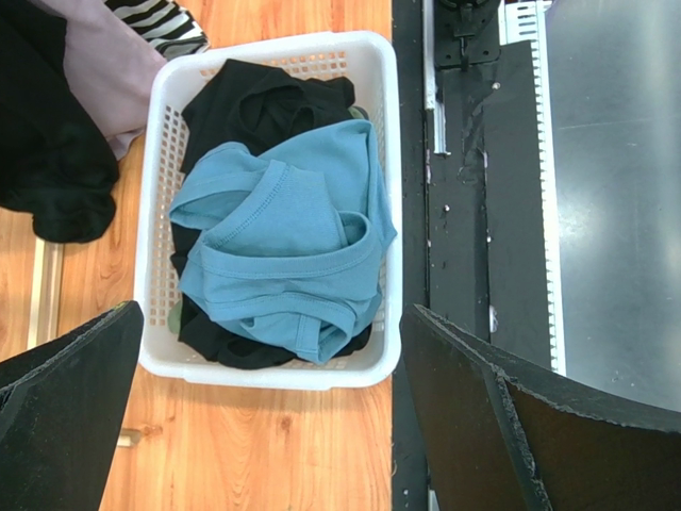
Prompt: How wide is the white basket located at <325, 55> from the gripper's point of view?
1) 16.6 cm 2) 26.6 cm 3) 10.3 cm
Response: 2

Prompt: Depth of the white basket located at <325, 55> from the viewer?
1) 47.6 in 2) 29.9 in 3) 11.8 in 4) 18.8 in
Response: 4

